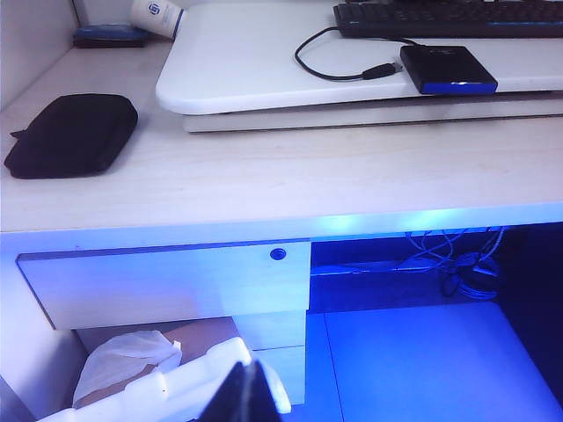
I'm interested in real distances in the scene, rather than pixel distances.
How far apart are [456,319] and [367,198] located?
33.37 inches

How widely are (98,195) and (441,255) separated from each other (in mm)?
1009

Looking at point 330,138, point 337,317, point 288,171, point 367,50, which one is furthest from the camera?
point 337,317

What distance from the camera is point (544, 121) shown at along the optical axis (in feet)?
1.638

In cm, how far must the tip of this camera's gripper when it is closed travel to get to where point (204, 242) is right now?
27.5

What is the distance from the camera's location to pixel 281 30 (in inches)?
24.35

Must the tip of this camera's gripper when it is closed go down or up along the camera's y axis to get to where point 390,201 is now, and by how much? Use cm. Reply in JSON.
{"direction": "up", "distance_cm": 4.8}

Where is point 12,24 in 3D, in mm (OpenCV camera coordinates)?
(-391, -266, 562)

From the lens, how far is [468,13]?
0.599 metres

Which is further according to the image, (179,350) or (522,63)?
(179,350)

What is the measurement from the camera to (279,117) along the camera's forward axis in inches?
17.97

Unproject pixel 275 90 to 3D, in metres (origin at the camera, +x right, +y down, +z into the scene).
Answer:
(-0.014, -0.134, 0.437)

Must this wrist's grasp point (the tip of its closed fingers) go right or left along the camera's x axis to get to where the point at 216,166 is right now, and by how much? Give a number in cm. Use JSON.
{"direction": "left", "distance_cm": 6.7}

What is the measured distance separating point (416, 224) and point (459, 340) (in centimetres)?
79.7

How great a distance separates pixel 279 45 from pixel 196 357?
45.8 centimetres

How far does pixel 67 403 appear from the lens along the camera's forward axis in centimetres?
61.7

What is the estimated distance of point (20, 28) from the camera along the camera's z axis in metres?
0.581

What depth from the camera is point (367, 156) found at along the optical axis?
1.439 ft

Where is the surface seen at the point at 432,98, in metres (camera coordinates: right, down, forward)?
(0.167, -0.133, 0.467)

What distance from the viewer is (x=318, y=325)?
3.498 ft

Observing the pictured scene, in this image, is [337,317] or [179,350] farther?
[337,317]

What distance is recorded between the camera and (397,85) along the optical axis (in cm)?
44.6

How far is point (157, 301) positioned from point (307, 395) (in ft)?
1.616

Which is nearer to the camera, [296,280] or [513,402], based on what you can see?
[296,280]

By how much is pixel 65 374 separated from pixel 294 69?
0.570 m

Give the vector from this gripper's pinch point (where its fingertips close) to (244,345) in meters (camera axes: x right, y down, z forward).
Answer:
(-0.050, 0.138, 0.430)

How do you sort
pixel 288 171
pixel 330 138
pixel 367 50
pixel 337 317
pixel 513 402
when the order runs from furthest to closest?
pixel 337 317 > pixel 513 402 > pixel 367 50 > pixel 330 138 > pixel 288 171
